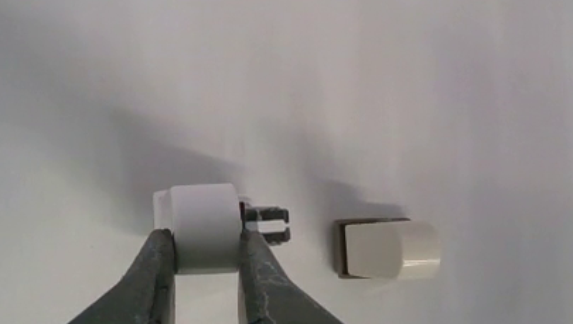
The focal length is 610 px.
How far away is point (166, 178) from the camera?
9.16 inches

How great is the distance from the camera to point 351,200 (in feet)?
1.003

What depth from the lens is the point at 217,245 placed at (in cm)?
14.8

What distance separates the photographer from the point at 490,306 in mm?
380

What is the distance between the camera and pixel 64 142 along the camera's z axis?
0.206m

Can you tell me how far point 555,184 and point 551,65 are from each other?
91 millimetres

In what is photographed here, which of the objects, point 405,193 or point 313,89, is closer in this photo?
point 313,89

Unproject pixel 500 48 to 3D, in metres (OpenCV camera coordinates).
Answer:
(0.142, -0.076, 0.430)

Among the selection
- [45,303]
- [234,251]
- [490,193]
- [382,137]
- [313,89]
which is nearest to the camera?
[234,251]

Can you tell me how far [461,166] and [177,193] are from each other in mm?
261

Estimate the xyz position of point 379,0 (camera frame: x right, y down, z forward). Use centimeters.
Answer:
(5.0, -8.8, 34.3)

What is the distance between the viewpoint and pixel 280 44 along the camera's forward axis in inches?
11.27

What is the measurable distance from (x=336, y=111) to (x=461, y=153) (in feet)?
0.364

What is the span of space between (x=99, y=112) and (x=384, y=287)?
0.565 feet

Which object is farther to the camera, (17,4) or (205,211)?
(17,4)

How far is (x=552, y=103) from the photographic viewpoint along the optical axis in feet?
1.553

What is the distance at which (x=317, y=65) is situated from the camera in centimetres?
30.1

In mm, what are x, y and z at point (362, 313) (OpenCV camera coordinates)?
(36, 74, 301)

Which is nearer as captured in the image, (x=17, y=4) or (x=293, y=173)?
(x=17, y=4)

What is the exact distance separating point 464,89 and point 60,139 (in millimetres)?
266

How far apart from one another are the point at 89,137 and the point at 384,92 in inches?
6.88

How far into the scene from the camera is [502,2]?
44.0 cm

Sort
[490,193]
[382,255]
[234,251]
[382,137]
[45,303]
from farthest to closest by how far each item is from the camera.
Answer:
[490,193]
[382,137]
[382,255]
[45,303]
[234,251]
